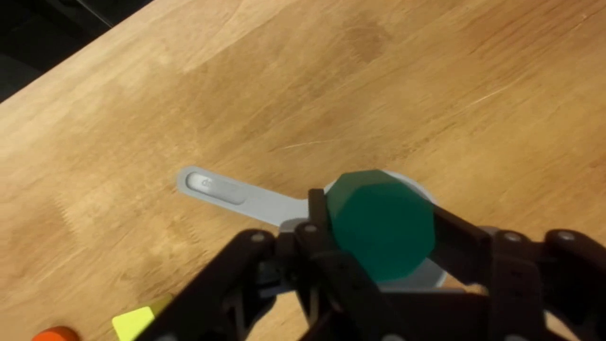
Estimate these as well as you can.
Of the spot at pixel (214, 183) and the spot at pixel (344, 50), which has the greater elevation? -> The spot at pixel (214, 183)
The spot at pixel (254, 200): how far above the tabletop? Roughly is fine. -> 6 cm
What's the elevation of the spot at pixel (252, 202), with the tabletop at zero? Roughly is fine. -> 6 cm
